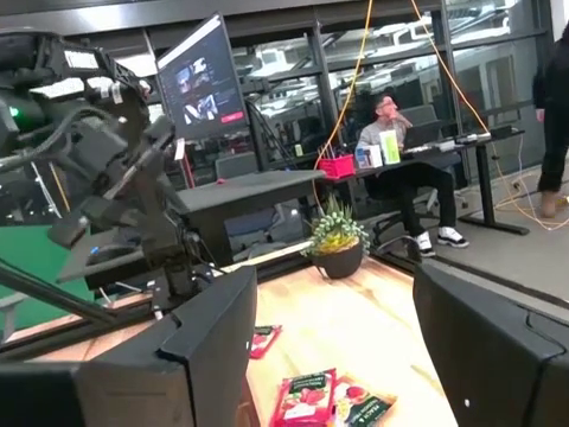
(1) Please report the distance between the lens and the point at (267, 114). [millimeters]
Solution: 3935 mm.
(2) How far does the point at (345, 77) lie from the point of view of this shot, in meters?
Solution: 4.033 m.
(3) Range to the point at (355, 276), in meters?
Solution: 0.696 m.
